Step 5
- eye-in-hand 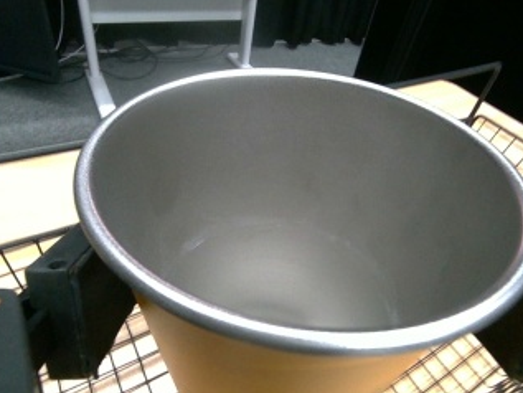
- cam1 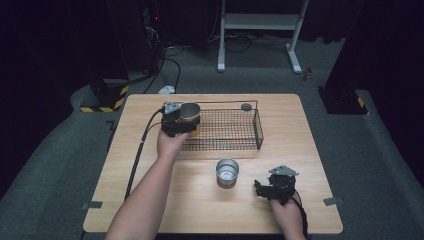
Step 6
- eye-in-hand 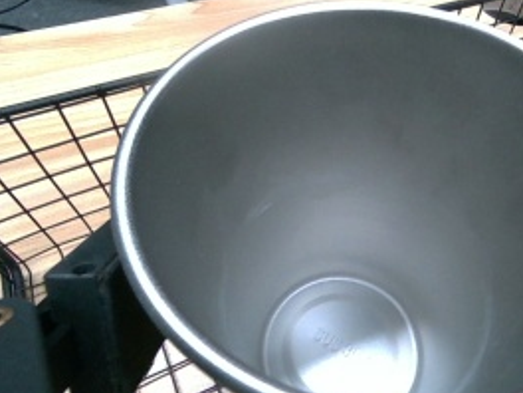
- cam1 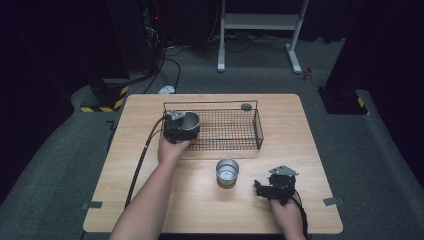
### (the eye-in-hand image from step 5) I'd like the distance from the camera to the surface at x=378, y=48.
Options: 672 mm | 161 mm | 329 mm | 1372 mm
1372 mm

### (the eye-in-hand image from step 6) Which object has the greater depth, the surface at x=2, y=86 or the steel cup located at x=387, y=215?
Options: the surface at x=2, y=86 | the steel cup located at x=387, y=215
the surface at x=2, y=86

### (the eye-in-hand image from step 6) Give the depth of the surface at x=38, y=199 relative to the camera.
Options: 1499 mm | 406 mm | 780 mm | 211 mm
211 mm

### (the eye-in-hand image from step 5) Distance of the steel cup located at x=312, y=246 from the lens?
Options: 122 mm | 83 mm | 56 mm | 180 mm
122 mm

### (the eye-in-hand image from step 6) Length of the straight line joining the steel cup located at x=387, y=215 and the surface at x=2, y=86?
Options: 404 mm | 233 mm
233 mm

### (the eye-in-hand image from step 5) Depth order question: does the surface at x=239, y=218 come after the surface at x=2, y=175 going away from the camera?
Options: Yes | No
No

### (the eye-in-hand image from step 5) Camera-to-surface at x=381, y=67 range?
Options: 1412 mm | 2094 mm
1412 mm

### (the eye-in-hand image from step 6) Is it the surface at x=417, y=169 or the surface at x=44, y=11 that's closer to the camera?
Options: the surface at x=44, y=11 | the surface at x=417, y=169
the surface at x=417, y=169

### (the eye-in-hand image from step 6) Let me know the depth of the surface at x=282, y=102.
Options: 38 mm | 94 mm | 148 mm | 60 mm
94 mm

